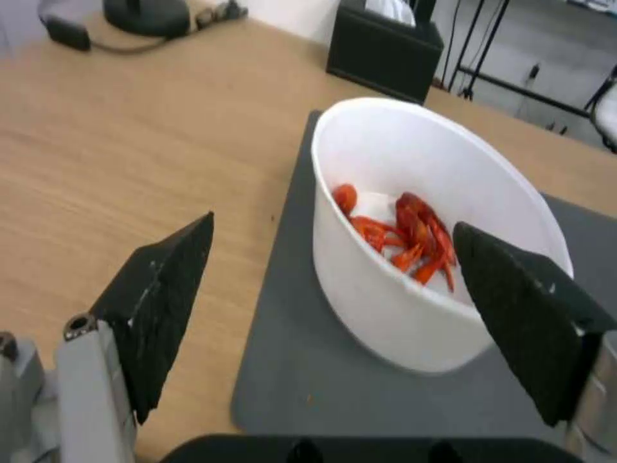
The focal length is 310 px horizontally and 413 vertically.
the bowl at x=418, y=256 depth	0.326 metres
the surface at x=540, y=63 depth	2.642 metres
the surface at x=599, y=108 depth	1.927 metres
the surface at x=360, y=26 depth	0.556 metres
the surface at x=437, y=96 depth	0.675 metres
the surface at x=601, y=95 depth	1.931 metres
